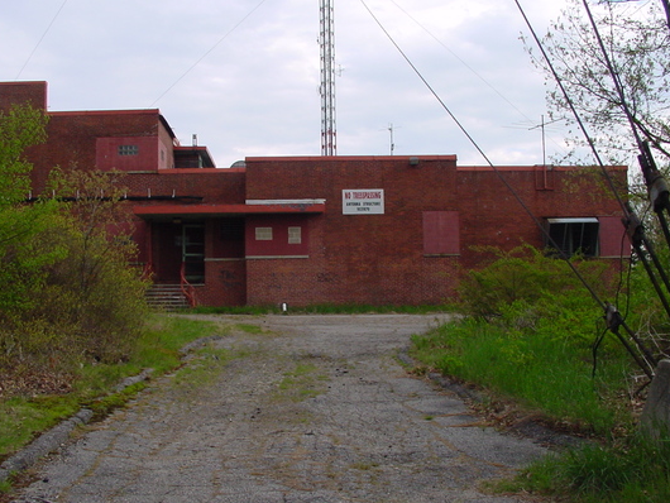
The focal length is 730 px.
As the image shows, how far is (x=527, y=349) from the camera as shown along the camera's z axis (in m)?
10.3

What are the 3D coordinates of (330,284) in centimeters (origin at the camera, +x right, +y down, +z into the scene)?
(-20, 153, 3359)

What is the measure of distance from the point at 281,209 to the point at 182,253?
5.73m

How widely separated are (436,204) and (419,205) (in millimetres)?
841

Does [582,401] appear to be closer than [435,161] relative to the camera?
Yes

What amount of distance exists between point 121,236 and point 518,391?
316 inches

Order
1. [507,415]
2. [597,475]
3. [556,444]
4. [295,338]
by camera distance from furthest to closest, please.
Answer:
1. [295,338]
2. [507,415]
3. [556,444]
4. [597,475]

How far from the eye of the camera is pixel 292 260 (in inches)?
1319

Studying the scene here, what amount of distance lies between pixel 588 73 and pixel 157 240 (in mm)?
25422

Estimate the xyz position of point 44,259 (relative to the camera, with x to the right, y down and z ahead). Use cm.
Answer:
(-406, 11, 1021)

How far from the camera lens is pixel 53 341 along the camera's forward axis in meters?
10.3

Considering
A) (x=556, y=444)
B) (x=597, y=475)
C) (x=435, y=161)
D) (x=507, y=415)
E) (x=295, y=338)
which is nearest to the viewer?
(x=597, y=475)

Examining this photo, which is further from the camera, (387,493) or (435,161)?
(435,161)

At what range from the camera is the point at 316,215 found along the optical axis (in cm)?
3353

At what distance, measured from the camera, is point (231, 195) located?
34.7 meters

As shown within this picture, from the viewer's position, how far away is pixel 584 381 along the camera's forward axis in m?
7.91

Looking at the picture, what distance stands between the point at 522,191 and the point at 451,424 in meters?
28.5

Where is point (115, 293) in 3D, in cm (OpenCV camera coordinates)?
(-367, 71, 1222)

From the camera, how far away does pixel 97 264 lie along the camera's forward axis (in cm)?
1225

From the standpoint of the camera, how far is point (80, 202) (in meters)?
13.1

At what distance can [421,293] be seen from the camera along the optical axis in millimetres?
34083

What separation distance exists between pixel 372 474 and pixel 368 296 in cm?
2795

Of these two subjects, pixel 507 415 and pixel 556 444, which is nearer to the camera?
pixel 556 444
